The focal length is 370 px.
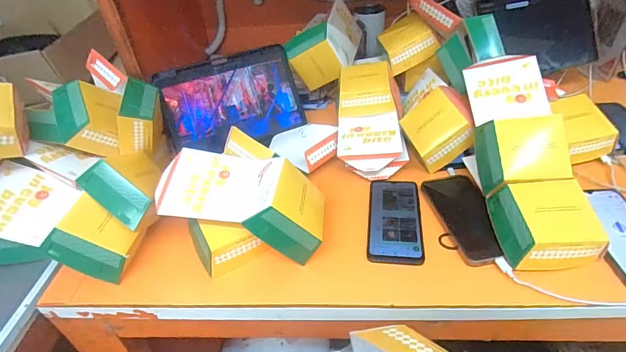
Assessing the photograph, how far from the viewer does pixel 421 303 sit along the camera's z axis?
475 millimetres

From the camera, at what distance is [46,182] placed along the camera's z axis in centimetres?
52.8

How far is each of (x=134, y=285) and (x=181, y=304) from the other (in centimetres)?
7.3

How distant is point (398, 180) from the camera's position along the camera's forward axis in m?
0.614

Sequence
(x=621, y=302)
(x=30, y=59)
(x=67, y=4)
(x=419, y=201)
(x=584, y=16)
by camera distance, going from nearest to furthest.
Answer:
(x=621, y=302), (x=419, y=201), (x=30, y=59), (x=584, y=16), (x=67, y=4)

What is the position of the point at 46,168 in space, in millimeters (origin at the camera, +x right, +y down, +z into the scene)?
(-368, -11, 512)

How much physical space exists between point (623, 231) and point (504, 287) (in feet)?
0.609

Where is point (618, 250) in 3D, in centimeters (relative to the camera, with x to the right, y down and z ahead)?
(38.1, 9.4, 46.3)

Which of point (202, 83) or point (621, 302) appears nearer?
point (621, 302)

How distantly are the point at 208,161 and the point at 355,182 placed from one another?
0.786 feet

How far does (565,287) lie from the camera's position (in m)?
0.437

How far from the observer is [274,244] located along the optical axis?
1.562 feet

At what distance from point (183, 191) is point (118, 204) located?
0.094 m

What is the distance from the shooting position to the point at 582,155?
62.2 centimetres

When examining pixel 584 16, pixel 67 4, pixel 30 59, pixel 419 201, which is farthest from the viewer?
pixel 67 4

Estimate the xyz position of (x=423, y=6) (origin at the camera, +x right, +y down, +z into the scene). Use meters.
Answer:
(0.200, -0.306, 0.668)

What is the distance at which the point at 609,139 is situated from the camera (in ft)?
1.891

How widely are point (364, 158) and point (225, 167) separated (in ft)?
0.738

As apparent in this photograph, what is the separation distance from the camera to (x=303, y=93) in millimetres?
849

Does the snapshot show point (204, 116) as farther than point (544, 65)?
No

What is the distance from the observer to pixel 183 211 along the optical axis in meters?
0.468

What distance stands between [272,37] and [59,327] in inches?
31.01
